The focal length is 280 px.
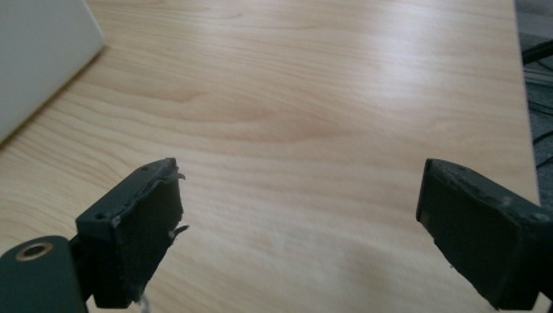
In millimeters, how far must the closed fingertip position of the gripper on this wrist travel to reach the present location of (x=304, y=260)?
43

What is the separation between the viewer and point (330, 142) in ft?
0.532

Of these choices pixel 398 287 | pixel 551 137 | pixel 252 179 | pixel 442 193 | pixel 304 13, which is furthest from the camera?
pixel 551 137

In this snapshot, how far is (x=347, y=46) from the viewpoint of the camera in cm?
21.0

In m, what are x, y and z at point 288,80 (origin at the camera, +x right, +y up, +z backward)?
(0.009, 0.052, -0.192)

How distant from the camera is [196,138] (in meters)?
0.168

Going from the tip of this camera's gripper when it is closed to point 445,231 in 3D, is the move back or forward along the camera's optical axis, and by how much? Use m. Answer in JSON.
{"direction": "back", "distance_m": 0.031}

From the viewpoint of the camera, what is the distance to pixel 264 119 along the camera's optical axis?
6.86 inches

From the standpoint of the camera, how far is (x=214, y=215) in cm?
14.1

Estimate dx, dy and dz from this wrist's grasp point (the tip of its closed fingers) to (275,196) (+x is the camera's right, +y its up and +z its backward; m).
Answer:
(-0.009, -0.014, -0.033)

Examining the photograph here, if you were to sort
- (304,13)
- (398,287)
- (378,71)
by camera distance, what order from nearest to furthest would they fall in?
(398,287) < (378,71) < (304,13)

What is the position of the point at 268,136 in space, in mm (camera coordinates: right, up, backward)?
(-5, 12, -167)

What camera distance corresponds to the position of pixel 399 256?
0.126 meters

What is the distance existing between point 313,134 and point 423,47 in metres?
0.116

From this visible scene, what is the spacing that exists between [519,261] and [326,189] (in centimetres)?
8.9

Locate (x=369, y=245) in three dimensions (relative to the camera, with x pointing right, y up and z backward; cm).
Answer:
(4.3, -4.1, -12.9)

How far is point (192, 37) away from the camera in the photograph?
0.226 m

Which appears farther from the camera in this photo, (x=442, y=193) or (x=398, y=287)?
(x=398, y=287)

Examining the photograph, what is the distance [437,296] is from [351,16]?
0.208 metres

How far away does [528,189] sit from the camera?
0.141m

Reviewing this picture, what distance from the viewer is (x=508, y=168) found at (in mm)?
148

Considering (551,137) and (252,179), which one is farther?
(551,137)

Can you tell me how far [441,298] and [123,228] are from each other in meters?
0.123

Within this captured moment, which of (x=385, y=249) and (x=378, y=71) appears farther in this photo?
(x=378, y=71)

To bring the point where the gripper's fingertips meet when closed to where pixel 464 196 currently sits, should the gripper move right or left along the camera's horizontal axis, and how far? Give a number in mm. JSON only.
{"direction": "right", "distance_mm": 41}

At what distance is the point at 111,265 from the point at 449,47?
9.41 inches

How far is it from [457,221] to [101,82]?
8.84 inches
